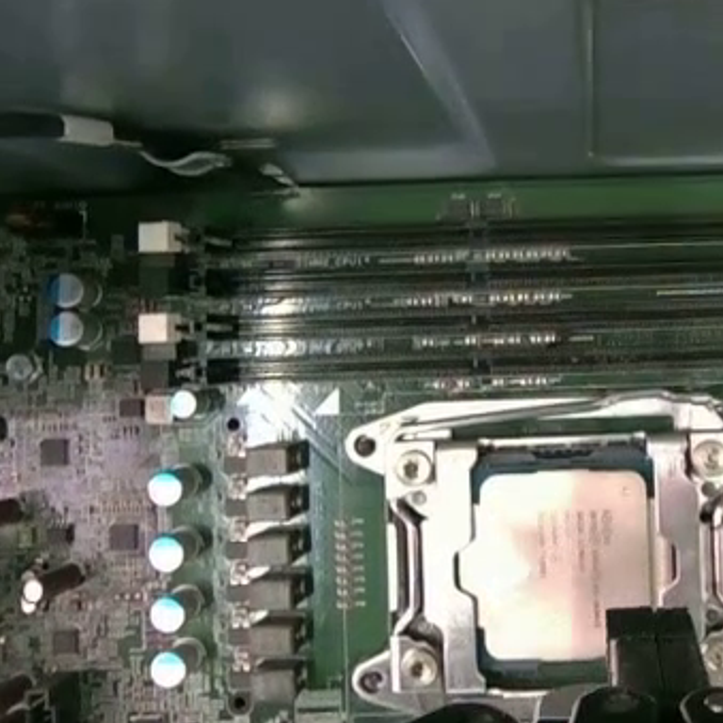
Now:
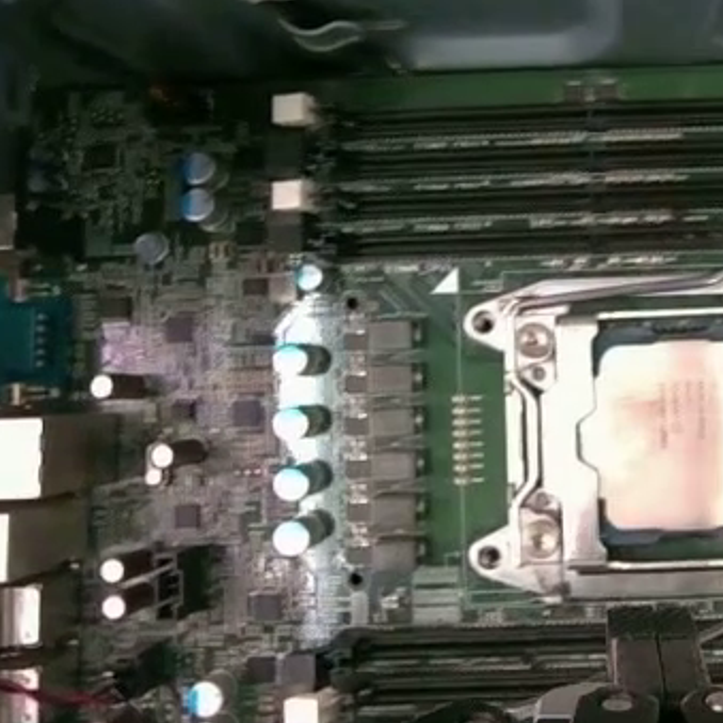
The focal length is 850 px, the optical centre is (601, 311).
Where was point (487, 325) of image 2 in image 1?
[368, 448]
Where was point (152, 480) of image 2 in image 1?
[27, 609]
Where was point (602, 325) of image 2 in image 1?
[482, 451]
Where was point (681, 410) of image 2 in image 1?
[560, 539]
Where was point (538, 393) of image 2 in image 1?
[418, 519]
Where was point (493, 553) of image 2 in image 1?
[375, 677]
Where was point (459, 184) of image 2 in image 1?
[339, 303]
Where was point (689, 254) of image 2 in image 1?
[574, 376]
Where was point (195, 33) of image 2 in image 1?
[50, 164]
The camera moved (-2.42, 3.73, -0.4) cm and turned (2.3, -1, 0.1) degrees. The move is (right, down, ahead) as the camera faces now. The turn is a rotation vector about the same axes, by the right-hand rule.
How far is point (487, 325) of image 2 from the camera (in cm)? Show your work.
Same point in image 1: (368, 448)
Lens distortion: small
With the camera's turn undone = (368, 448) rotated by (-2.3, 1, -0.1) degrees = (383, 483)
Shift in y = 483 - 325 = 158 px
Pixels from centre = 483 - 311 = 172 px
Depth = (focal length * move down - pixels from centre * move ahead) / shift = (850 * 3.73 - 172 * (-0.4)) / 158 = (3170.5 - (-68.8)) / 158 = 3239.3 / 158 = 20.5 cm
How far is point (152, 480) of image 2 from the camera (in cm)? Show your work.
Same point in image 1: (27, 609)
Lens distortion: too large to triangulate
Depth by eye ~ 19.9 cm
